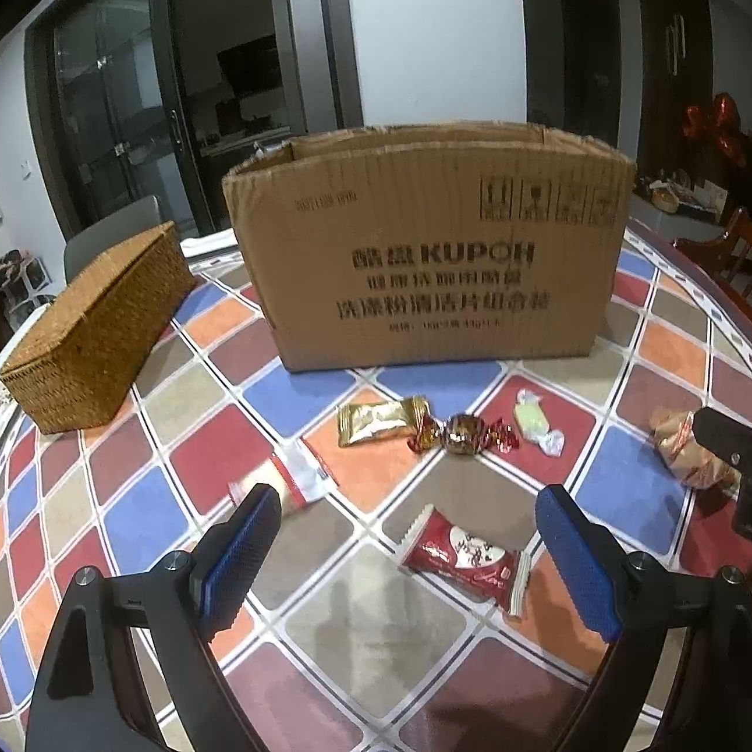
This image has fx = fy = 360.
Q1. Suppose the cardboard box at column 442, row 241 gets the label 'smaller item' and the gold packet at column 361, row 422 gets 'larger item'. Is that labeling mistaken?
A. no B. yes
A1. B

Q2. If a robot planned a grasp for the cardboard box at column 442, row 241 assuming it was the size of the gold packet at column 361, row 422, would it overestimate or underestimate the object's width?
A. overestimate B. underestimate
A2. B

